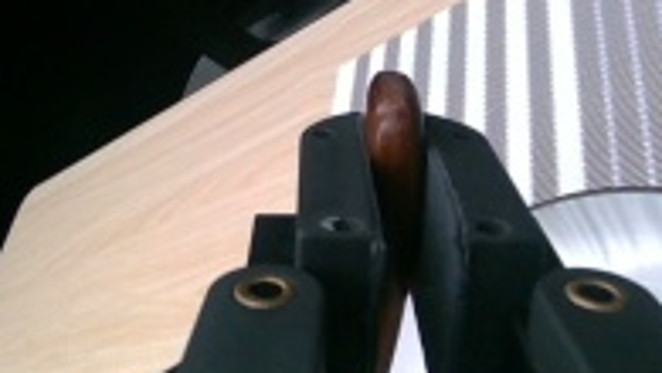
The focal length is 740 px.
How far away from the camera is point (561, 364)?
0.064m

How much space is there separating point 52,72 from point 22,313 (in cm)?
92.8

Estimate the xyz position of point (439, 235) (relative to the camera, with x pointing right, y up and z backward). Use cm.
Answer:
(1.3, -0.6, -8.7)

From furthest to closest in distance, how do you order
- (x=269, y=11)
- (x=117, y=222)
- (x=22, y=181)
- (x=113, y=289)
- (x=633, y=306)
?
1. (x=269, y=11)
2. (x=22, y=181)
3. (x=117, y=222)
4. (x=113, y=289)
5. (x=633, y=306)

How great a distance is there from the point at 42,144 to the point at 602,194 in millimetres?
1340

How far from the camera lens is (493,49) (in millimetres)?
348

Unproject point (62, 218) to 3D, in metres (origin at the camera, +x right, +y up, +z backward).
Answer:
(-0.242, -0.028, -0.664)

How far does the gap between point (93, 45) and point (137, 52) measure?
107 millimetres

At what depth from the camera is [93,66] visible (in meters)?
1.516

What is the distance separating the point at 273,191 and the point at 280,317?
1.197ft

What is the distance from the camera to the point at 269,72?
50.0 centimetres

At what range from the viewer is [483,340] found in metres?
0.077

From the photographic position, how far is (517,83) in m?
0.328

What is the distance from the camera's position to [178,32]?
162.9cm

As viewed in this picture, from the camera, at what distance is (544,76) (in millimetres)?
317

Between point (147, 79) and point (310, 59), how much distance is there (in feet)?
3.990

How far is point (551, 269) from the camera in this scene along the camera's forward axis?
75mm

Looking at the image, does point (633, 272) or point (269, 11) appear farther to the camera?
point (269, 11)

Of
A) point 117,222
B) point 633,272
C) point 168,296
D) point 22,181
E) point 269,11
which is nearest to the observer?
point 633,272

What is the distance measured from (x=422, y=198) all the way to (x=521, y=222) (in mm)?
21

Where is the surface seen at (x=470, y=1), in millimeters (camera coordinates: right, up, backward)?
(72, 96, -378)

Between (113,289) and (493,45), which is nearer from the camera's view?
(493,45)

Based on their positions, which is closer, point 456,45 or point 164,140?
point 456,45
